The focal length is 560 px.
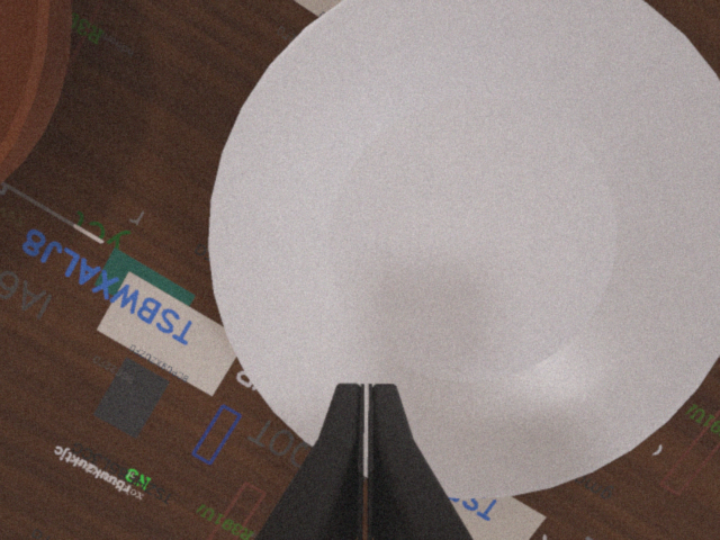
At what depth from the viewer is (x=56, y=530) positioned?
0.832ft

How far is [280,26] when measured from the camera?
0.690 feet

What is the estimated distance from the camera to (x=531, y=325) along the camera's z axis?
228mm

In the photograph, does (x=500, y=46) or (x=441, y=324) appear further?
(x=441, y=324)

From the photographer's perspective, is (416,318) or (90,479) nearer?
(416,318)

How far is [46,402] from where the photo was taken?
0.791ft

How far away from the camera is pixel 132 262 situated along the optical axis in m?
0.229

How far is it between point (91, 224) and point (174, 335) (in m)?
0.056

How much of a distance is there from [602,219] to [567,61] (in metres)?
0.062

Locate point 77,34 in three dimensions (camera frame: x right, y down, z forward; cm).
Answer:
(-10.8, -9.0, 21.2)

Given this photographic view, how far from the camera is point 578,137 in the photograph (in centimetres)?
21.3

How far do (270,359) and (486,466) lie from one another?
0.098 m

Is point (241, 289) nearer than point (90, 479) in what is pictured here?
Yes

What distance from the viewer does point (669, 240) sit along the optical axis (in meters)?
0.213

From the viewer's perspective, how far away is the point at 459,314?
227 mm

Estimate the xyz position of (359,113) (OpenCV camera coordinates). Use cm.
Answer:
(0.0, -5.9, 20.8)

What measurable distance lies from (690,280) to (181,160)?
0.203 meters
